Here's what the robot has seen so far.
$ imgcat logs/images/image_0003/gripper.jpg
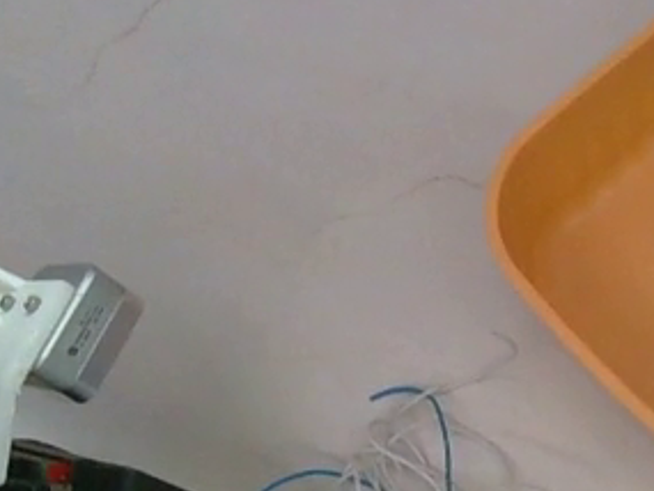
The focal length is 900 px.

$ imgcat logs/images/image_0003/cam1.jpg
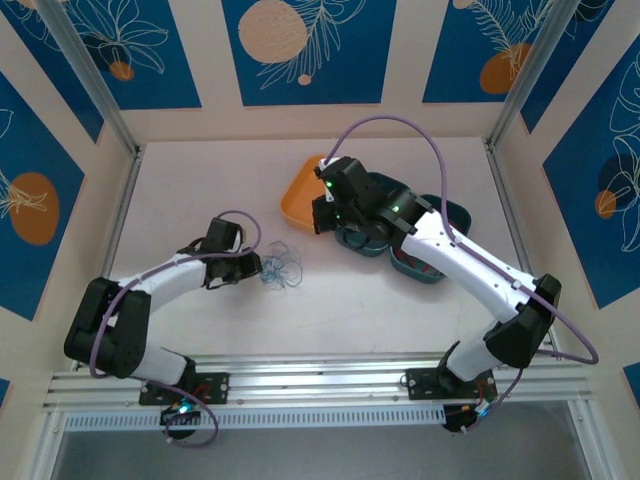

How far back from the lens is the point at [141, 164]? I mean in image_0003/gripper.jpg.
50.0 centimeters
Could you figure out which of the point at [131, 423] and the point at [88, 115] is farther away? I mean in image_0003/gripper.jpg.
the point at [88, 115]
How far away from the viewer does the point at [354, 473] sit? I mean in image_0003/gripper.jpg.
38.4 centimeters
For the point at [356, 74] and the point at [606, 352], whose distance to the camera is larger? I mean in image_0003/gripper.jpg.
the point at [356, 74]
